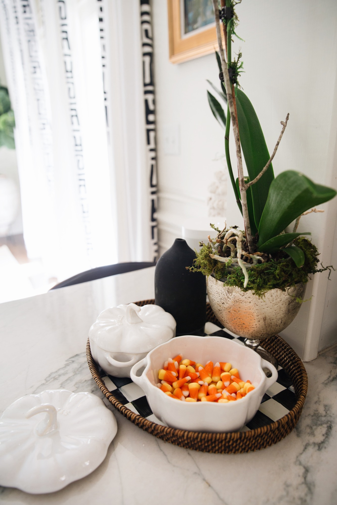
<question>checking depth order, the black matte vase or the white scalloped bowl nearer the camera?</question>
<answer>It looks like the white scalloped bowl is nearer.</answer>
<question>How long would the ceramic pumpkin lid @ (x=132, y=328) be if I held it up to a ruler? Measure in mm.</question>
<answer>153 mm.</answer>
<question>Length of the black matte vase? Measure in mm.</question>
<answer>I make the black matte vase about 188 mm.</answer>
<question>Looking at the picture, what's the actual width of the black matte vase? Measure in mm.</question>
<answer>About 100 mm.</answer>
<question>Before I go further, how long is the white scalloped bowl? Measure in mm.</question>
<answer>Around 202 mm long.</answer>
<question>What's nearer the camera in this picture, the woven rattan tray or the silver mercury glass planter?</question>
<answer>Pretty sure it's the woven rattan tray.</answer>
